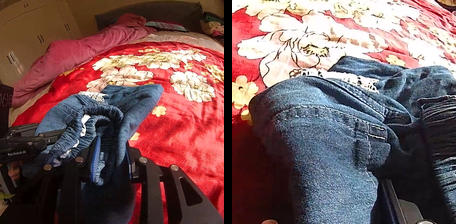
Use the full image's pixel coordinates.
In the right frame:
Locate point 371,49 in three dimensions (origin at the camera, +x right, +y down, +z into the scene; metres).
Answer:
(0.033, -0.076, 0.264)

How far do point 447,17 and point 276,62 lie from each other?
59.1 cm

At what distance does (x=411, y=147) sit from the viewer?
0.410 feet

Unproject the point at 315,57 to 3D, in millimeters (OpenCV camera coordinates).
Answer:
(-28, -54, 215)

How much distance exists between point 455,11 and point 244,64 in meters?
1.777

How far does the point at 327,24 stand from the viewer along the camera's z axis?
27.3 centimetres

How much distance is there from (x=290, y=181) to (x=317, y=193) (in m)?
0.014

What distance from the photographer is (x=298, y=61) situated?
0.204 m

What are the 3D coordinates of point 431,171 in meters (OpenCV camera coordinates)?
(0.050, 0.033, 0.117)

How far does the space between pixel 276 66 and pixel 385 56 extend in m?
0.132

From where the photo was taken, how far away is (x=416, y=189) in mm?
118

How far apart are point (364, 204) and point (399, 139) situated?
0.047 m

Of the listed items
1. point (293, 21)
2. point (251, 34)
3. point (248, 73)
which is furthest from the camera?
point (293, 21)

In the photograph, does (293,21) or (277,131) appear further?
(293,21)

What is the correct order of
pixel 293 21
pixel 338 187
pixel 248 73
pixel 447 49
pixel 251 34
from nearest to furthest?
pixel 338 187 < pixel 248 73 < pixel 251 34 < pixel 293 21 < pixel 447 49

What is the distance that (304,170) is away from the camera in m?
0.093

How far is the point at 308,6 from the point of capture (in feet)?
0.960

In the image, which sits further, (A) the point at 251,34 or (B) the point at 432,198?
(A) the point at 251,34

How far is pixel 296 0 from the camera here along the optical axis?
0.300 meters

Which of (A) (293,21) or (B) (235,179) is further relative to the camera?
(A) (293,21)

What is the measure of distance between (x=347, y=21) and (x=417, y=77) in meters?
0.152

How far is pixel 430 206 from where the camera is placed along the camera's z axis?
11.1cm

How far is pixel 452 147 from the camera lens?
0.118 m
